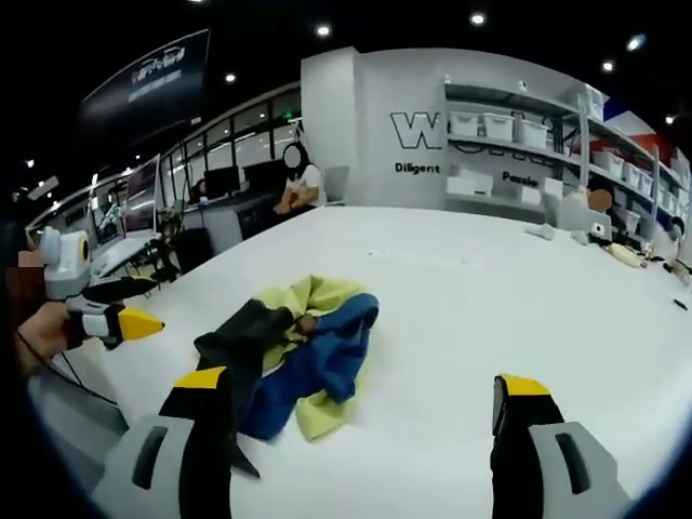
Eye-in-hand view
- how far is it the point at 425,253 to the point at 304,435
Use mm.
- About 482 mm
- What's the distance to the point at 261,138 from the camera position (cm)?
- About 319.9 cm
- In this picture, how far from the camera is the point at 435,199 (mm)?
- About 2481 mm
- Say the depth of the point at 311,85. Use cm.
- About 204.5 cm
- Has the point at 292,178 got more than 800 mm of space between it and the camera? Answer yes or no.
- Yes
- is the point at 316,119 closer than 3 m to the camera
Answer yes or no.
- Yes
